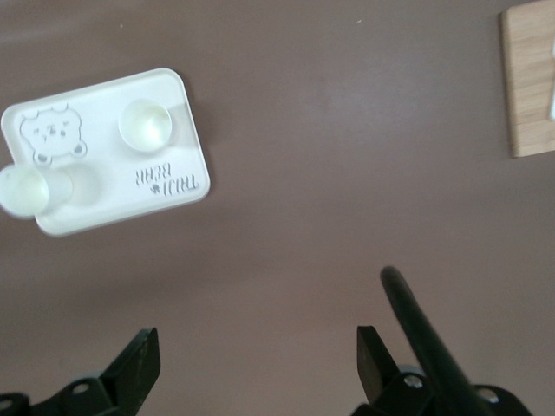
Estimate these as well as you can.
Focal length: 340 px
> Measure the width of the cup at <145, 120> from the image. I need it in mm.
About 81 mm
